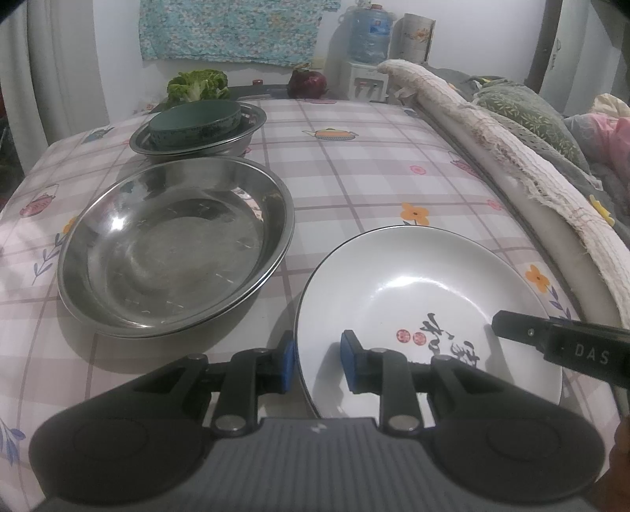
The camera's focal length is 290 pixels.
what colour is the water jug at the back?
The water jug is a translucent blue.

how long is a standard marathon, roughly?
About 42.2 km

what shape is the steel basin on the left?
It's round and shallow with a flared rim.

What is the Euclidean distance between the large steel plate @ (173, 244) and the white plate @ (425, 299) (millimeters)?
208

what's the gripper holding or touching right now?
The rim of the white plate, it looks like

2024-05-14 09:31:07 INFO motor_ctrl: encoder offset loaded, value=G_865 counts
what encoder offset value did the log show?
G_865 counts

